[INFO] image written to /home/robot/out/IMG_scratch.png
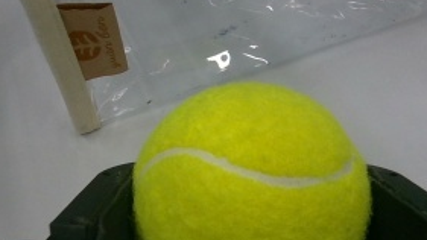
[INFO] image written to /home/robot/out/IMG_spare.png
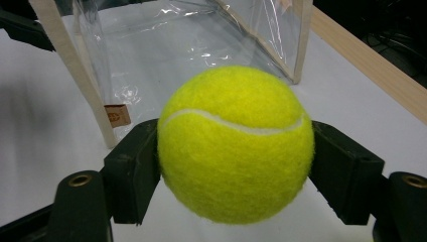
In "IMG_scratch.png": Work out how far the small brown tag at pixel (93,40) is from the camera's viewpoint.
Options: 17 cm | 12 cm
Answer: 12 cm
